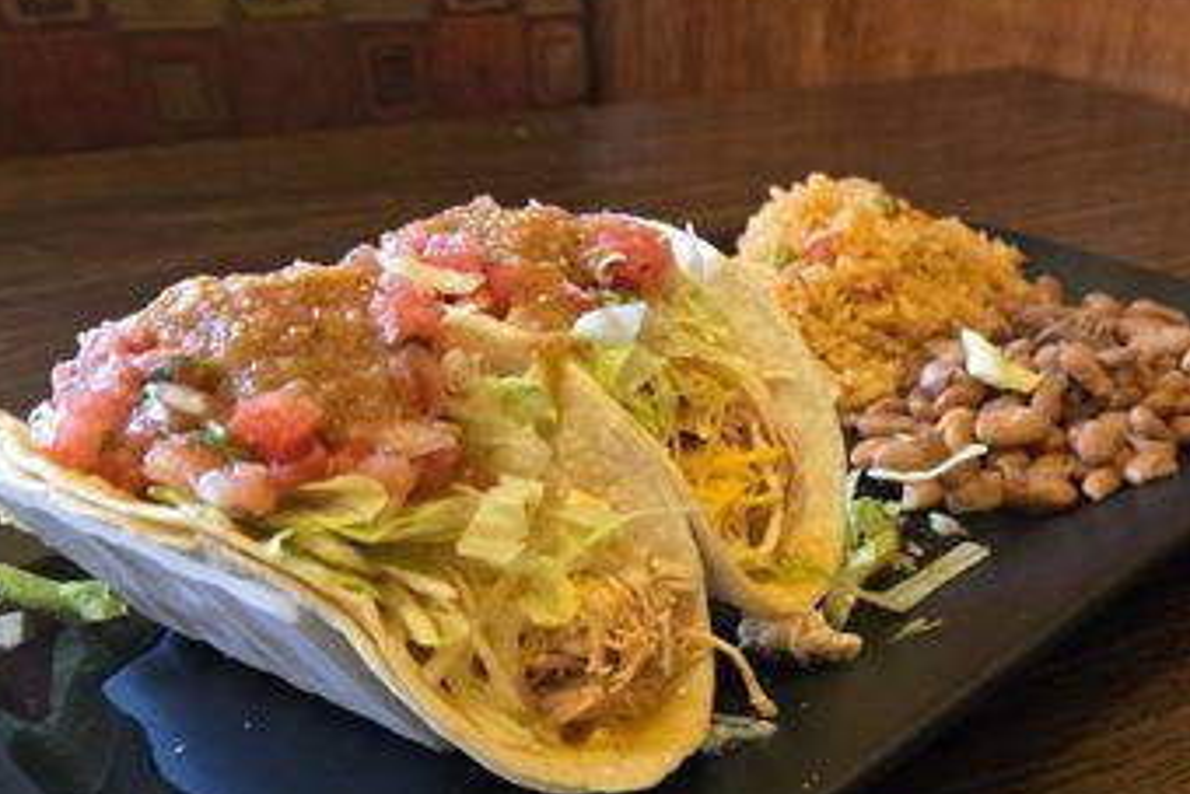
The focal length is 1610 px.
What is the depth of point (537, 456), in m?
0.281
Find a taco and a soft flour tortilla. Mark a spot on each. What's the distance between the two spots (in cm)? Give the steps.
Taco: pixel (383, 522), depth ≈ 25.7 cm
Soft flour tortilla: pixel (348, 627), depth ≈ 24.3 cm
Gap across the image ≈ 1.5 cm
Depth gap = 25.7 − 24.3 = 1.4 cm
Straight-line distance = √(gap across the image² + depth gap²) = √(1.5² + 1.4²) = 2.1 cm
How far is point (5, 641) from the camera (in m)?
0.286
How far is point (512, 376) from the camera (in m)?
0.293
